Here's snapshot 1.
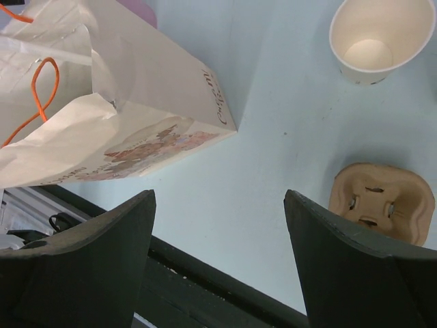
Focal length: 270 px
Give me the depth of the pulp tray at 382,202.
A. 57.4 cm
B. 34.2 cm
B. 34.2 cm
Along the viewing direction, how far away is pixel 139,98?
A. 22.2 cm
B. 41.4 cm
A. 22.2 cm
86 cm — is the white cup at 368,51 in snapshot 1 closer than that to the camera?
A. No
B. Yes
B. Yes
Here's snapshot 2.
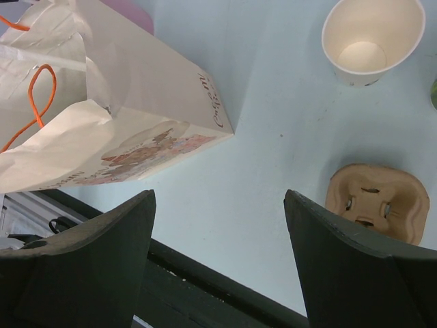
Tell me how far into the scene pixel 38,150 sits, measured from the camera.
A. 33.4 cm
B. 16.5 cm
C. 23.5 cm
C. 23.5 cm
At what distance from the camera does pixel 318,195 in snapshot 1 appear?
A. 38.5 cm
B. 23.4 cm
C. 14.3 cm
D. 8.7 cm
A. 38.5 cm
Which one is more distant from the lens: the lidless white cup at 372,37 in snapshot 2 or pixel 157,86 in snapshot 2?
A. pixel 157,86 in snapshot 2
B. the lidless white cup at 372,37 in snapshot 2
B. the lidless white cup at 372,37 in snapshot 2
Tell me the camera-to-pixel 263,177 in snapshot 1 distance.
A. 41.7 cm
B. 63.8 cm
A. 41.7 cm
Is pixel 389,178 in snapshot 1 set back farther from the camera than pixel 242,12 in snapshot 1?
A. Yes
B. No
B. No
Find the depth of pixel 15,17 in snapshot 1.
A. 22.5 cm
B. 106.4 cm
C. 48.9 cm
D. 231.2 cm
A. 22.5 cm
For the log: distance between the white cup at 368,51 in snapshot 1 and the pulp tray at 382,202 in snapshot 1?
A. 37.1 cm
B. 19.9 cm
B. 19.9 cm
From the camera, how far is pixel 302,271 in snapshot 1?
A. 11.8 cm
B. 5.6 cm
A. 11.8 cm
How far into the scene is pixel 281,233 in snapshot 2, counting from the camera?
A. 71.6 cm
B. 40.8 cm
B. 40.8 cm
